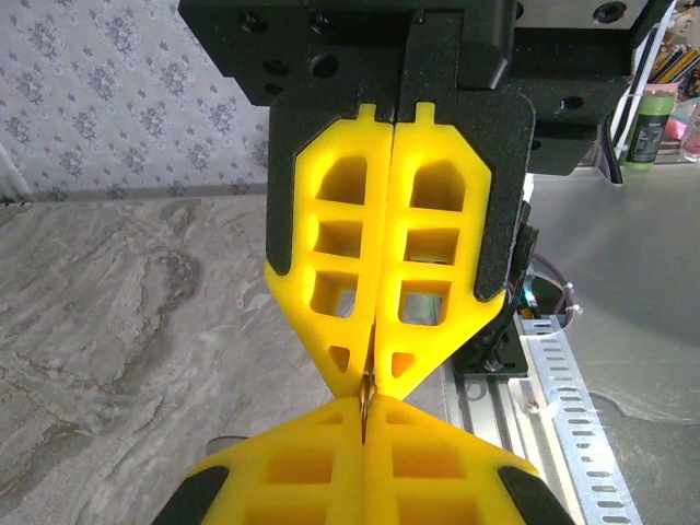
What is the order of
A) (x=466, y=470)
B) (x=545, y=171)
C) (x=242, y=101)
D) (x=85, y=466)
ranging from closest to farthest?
(x=466, y=470) → (x=545, y=171) → (x=85, y=466) → (x=242, y=101)

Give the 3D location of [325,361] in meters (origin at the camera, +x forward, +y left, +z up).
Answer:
(0.093, 0.006, -0.021)

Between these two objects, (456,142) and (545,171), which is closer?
(456,142)

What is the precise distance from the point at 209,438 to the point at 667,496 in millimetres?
370

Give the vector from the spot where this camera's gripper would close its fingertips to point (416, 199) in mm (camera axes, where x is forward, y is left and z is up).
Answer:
(4, -12, 49)

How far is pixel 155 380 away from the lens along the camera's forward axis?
1.405ft

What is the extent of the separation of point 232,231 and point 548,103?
1.809 ft

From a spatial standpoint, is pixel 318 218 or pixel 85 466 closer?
pixel 318 218

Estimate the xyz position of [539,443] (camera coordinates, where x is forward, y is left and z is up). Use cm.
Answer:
(35.7, -15.5, -15.1)

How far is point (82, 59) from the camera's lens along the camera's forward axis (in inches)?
24.99

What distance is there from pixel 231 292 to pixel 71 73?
45.1 cm

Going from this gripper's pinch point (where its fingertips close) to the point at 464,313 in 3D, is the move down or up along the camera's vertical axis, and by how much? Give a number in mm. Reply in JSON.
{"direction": "up", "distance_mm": 25}

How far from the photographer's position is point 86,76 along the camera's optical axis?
2.133ft

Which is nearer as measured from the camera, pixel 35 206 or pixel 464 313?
pixel 464 313

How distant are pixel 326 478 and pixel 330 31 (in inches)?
3.48

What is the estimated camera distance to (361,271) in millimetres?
89

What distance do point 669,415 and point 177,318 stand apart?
1.626 ft

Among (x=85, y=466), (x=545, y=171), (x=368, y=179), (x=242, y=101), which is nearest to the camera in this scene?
(x=368, y=179)

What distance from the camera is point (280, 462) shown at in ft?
0.23

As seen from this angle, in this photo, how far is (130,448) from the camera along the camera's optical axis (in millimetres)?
375

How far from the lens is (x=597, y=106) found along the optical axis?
106 mm

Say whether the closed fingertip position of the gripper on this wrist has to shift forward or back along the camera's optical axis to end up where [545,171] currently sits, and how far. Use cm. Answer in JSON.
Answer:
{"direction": "forward", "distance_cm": 4.0}

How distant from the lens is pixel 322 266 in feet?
0.30

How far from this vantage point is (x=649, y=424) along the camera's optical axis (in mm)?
362

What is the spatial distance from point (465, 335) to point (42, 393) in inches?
19.25

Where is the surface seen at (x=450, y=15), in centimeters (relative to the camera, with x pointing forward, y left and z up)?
(8.2, -1.8, 4.8)

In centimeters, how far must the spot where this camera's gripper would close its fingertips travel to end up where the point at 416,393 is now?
32.2
